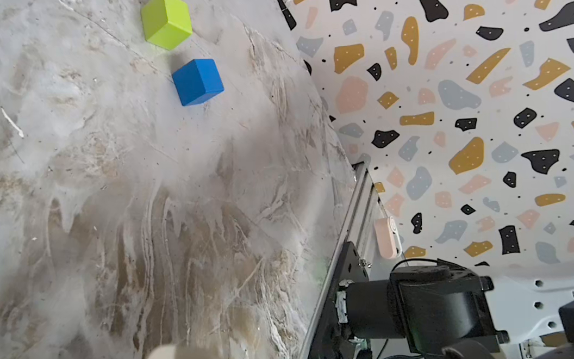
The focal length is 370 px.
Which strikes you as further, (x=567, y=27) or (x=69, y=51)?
(x=567, y=27)

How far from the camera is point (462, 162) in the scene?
2.341ft

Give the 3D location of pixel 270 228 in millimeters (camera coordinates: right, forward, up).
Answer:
(-21, 400, -49)

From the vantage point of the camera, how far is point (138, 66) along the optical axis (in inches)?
11.24

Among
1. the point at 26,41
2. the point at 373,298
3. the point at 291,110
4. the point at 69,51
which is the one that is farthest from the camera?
the point at 291,110

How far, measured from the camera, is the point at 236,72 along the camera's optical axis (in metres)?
0.423

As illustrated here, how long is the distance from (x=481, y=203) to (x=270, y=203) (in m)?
0.471

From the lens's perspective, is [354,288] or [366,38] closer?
[354,288]

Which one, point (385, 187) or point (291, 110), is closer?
point (291, 110)

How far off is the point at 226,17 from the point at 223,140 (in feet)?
0.527

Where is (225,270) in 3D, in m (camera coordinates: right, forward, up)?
(-0.056, 0.317, -0.075)

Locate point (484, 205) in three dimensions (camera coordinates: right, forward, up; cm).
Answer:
(32.4, 73.9, -4.3)

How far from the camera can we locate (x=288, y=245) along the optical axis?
425mm

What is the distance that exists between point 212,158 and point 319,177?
23.2cm

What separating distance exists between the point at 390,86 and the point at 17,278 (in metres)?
0.629

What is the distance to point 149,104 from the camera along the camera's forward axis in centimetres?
28.5

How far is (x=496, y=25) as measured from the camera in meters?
0.620

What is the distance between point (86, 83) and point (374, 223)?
548mm

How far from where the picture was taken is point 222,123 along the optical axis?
1.218 ft

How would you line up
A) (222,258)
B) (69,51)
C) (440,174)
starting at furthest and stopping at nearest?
(440,174), (222,258), (69,51)

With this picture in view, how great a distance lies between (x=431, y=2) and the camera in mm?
620

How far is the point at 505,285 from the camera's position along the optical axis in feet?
1.322

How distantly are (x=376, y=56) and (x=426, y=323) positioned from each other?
0.409 meters
